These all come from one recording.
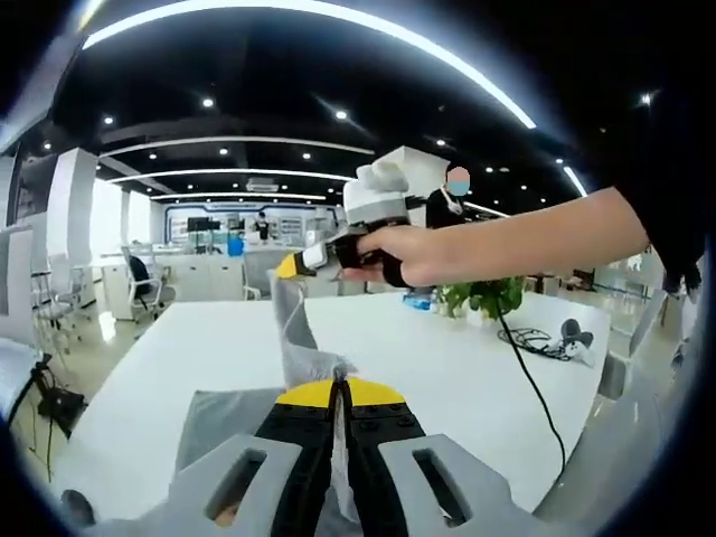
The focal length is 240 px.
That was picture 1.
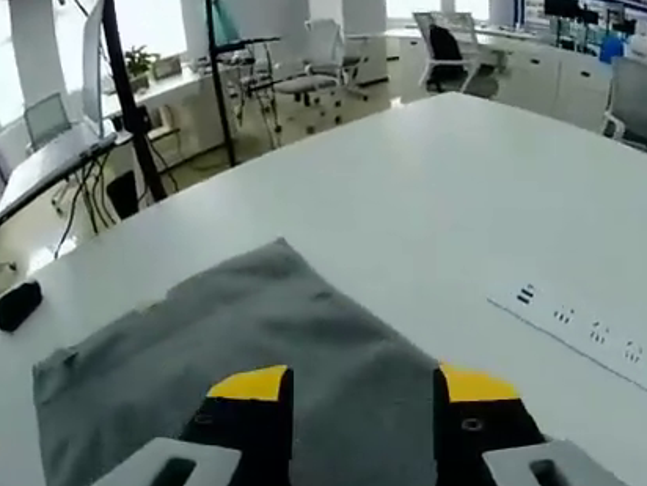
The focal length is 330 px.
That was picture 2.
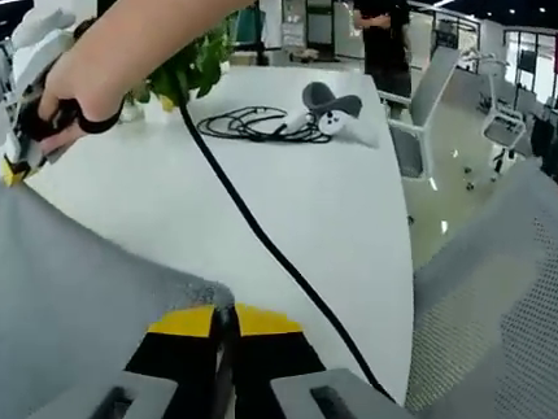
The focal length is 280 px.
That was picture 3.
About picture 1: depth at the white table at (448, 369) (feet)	1.8
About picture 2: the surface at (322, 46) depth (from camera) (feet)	9.1
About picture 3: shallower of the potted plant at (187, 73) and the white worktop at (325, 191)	white worktop
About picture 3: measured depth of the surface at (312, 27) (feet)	16.9
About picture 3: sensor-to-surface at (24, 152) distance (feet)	0.5
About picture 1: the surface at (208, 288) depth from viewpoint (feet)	7.8
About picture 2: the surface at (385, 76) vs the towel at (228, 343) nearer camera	towel at (228, 343)
